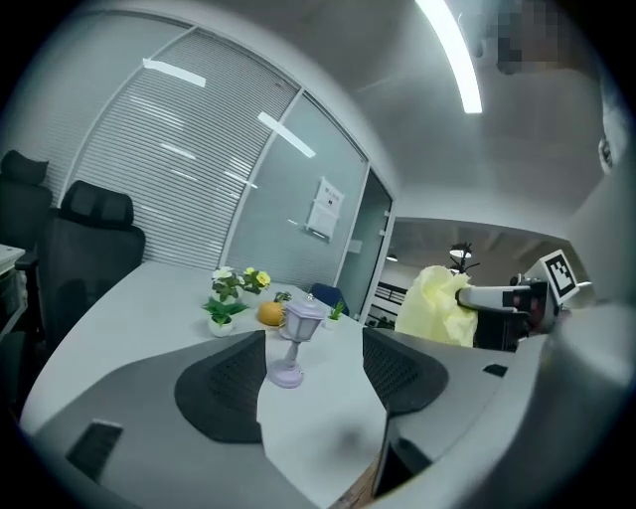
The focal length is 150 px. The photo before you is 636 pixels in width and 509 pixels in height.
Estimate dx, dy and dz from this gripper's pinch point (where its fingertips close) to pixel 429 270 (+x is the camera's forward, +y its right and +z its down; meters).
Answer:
(0.065, 0.143, -0.032)

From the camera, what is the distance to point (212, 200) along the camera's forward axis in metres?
0.736

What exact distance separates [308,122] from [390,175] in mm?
1558

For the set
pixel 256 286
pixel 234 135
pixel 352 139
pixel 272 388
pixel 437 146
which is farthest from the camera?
pixel 437 146

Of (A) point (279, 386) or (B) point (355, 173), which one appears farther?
(B) point (355, 173)

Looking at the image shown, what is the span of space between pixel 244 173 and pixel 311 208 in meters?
0.589

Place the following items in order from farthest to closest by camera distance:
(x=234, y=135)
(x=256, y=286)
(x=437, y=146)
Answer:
(x=437, y=146) > (x=234, y=135) > (x=256, y=286)

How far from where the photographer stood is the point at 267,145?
87.6 cm

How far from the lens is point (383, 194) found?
2.198 metres

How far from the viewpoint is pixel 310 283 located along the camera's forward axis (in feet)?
4.480

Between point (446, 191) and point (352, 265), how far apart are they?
1.966 m

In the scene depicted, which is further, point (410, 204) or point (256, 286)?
point (410, 204)

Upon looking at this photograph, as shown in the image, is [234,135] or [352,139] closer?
[234,135]

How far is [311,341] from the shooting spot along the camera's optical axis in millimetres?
444

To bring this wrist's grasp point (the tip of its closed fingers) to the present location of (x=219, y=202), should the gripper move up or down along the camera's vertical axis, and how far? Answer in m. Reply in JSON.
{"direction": "up", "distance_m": 0.368}

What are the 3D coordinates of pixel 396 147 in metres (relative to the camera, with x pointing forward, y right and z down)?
(1.983, 1.282, -1.775)

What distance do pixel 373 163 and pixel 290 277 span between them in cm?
174.6

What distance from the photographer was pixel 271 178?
96.3 cm

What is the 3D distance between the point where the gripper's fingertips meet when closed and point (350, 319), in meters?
0.741

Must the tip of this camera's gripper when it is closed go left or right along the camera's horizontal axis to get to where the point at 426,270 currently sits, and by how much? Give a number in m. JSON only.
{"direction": "right", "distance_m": 0.139}

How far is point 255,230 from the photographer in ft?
3.156

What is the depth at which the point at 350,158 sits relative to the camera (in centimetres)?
145.4

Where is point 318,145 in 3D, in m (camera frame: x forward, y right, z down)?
(1.159, 0.004, -0.980)

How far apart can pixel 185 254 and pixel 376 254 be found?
2.320m

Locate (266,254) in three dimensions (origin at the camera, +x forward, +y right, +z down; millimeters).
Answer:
(1041, -368, -9)

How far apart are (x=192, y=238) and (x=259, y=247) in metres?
0.432

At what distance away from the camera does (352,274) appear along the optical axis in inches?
93.84
